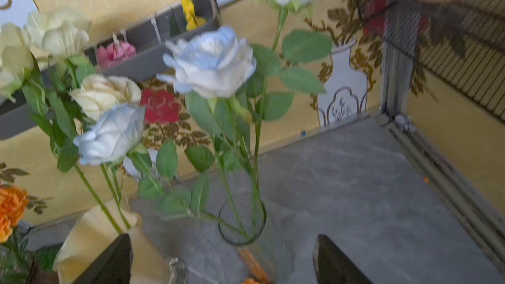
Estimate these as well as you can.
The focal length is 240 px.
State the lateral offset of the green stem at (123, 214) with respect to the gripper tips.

For the green stem at (123, 214): 160 millimetres to the left.

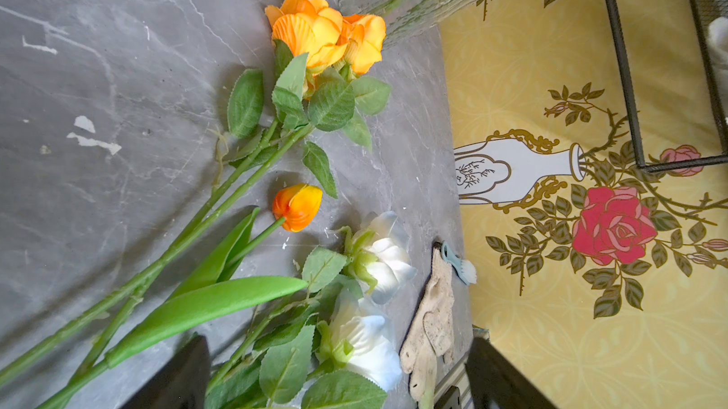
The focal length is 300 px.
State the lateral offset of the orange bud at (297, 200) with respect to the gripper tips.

For the orange bud at (297, 200): 28 millimetres to the left.

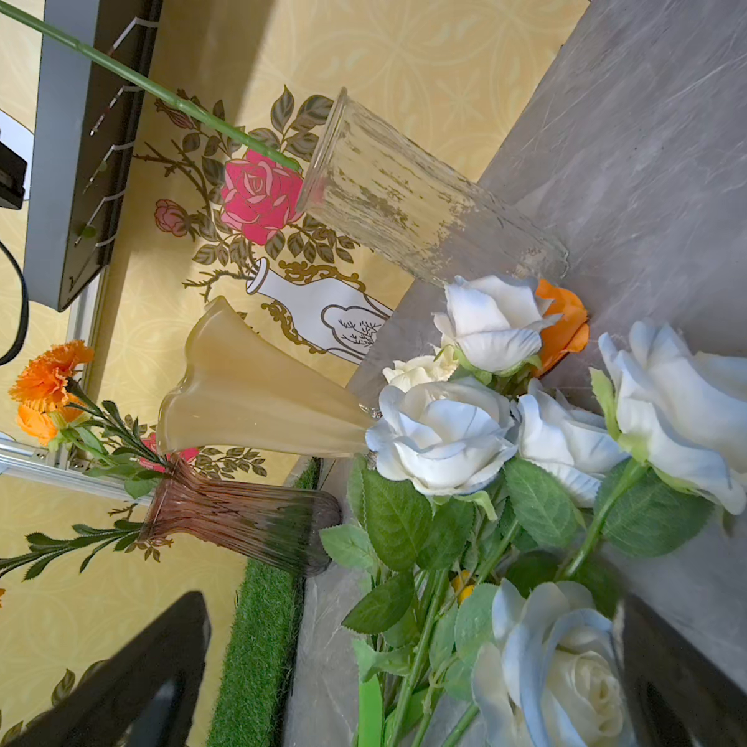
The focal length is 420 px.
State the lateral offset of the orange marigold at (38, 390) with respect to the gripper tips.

For the orange marigold at (38, 390): 331 millimetres to the left.

